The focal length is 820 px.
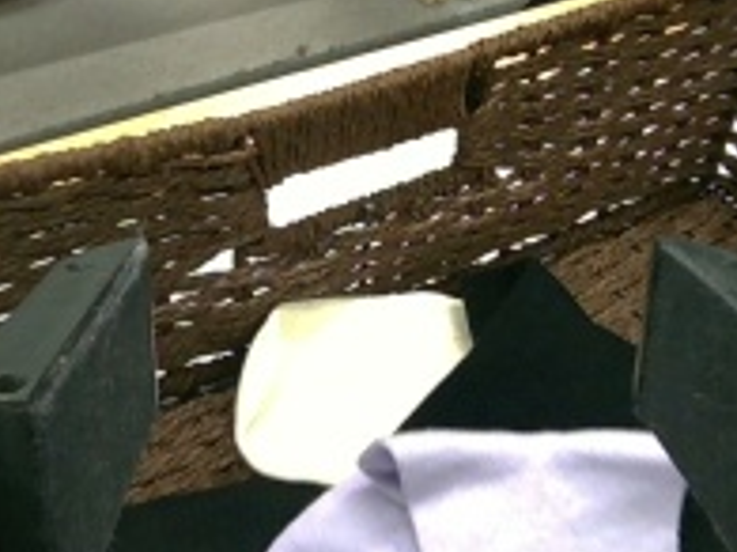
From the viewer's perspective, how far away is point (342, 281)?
1.010ft

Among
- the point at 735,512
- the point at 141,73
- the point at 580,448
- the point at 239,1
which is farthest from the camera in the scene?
the point at 239,1

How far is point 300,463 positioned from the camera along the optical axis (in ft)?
0.898

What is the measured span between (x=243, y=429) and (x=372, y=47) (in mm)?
1512

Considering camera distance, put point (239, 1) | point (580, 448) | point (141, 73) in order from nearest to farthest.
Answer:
point (580, 448) → point (141, 73) → point (239, 1)

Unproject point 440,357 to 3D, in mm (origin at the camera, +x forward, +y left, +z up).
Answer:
(305, -26, -30)

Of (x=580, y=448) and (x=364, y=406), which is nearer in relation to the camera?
(x=580, y=448)

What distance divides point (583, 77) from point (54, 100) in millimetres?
1422

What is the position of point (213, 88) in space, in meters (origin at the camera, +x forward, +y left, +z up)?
(1.571, 0.304, 0.364)

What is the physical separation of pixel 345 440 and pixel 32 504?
21.6 cm

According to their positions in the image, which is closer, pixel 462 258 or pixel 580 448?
pixel 580 448

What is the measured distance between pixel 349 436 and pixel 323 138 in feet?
0.332

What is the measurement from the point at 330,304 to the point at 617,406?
0.106 meters

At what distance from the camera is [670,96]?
0.342 meters

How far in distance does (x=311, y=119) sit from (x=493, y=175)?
0.088 metres

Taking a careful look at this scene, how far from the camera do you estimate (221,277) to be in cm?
27.9

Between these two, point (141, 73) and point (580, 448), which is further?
point (141, 73)

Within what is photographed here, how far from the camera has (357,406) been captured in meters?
0.288

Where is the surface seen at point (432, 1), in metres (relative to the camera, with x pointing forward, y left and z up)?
(1.776, -0.136, 0.596)

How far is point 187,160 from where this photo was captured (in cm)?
24.6

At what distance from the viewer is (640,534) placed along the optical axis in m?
0.249

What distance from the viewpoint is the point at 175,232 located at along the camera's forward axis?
10.30 inches

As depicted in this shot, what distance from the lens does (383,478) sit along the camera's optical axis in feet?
0.811
